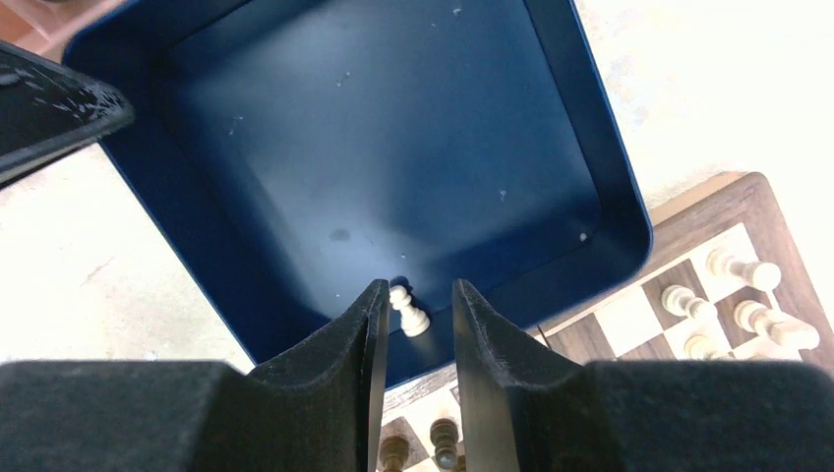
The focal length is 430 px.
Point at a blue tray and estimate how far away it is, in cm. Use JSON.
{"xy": [372, 140], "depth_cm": 23.3}
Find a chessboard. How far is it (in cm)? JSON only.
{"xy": [722, 218], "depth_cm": 22.5}
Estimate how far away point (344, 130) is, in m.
0.23
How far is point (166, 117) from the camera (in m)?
0.23
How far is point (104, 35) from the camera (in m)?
0.18
